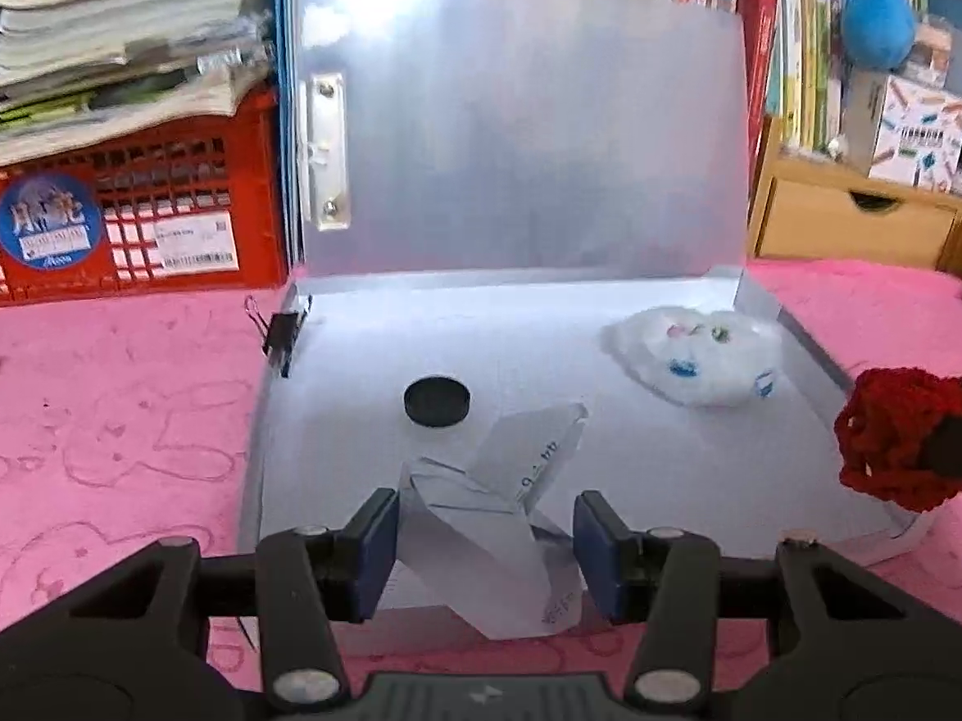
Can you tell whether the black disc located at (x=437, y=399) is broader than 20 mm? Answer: yes
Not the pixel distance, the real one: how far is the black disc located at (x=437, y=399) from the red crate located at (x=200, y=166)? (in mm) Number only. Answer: 228
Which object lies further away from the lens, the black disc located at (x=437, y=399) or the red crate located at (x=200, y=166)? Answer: red crate
